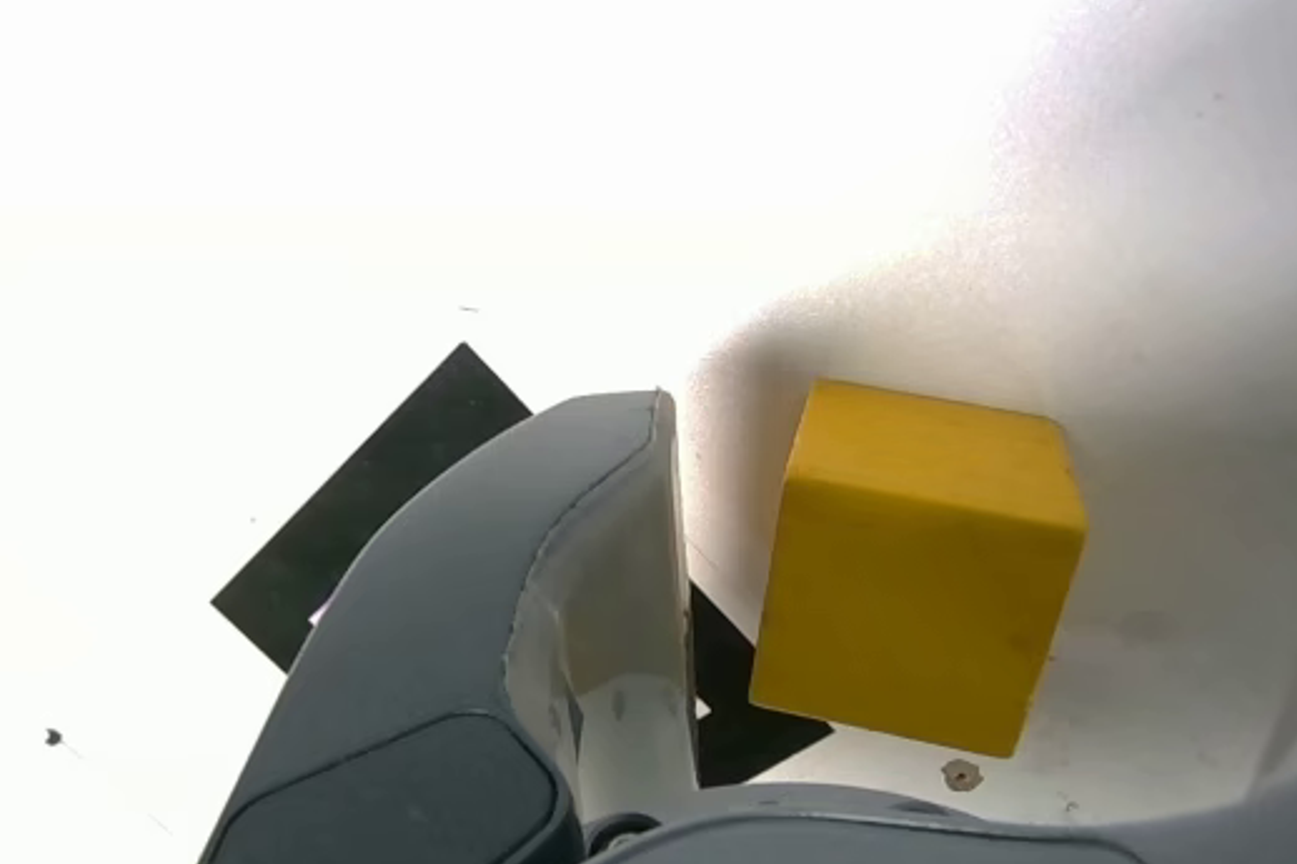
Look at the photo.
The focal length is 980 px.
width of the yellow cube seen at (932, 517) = 3.9 centimeters
